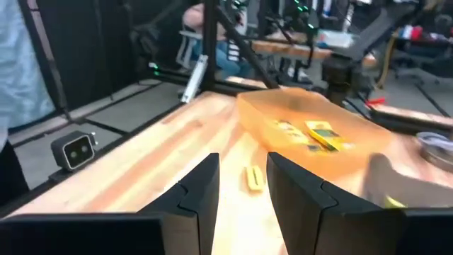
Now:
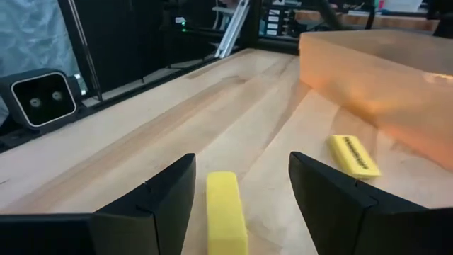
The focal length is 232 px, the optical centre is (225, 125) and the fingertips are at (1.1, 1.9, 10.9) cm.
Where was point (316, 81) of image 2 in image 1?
[248, 126]
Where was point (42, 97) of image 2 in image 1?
[77, 150]
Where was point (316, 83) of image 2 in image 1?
[248, 127]
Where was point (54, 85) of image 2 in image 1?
[83, 142]
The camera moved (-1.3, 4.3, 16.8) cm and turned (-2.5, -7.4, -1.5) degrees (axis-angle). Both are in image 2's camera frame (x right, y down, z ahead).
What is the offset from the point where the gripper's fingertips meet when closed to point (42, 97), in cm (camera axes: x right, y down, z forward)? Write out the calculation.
Match in image 1: (77, 150)
Lens distortion: small
Without the rotation = (77, 150) rotated by (2.5, 7.4, 1.5) degrees = (116, 135)
Disparity in x = 116 − 42 = 74 px
Pixels from centre = 116 − 225 = -109 px
Depth = (focal length × move right − pixels from centre × move ahead) ÷ disparity = (232 × (-1.3) − (-109) × 16.8) ÷ 74 = (-301.6 − (-1831.2)) ÷ 74 = 1529.6 ÷ 74 = 20.7 cm
Right of the camera ≈ -16.5 cm
Down from the camera ≈ -2.5 cm
Offset = (right, down, depth) − fingertips = (-16.5, -2.5, 20.7) − (1.1, 1.9, 10.9) = (-17.6, -4.4, 9.8) cm
Between the fingers? no
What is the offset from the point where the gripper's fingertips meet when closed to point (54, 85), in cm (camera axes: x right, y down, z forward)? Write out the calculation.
Match in image 1: (83, 142)
Lens distortion: small
Without the rotation = (83, 142) rotated by (2.5, 7.4, 1.5) degrees = (121, 128)
Disparity in x = 121 − 54 = 67 px
Pixels from centre = 121 − 225 = -104 px
Depth = (focal length × move right − pixels from centre × move ahead) ÷ disparity = (232 × (-1.3) − (-104) × 16.8) ÷ 67 = (-301.6 − (-1747.2)) ÷ 67 = 1445.6 ÷ 67 = 21.6 cm
Right of the camera ≈ -16.2 cm
Down from the camera ≈ -3.8 cm
Offset = (right, down, depth) − fingertips = (-16.2, -3.8, 21.6) − (1.1, 1.9, 10.9) = (-17.3, -5.7, 10.7) cm
Between the fingers? no
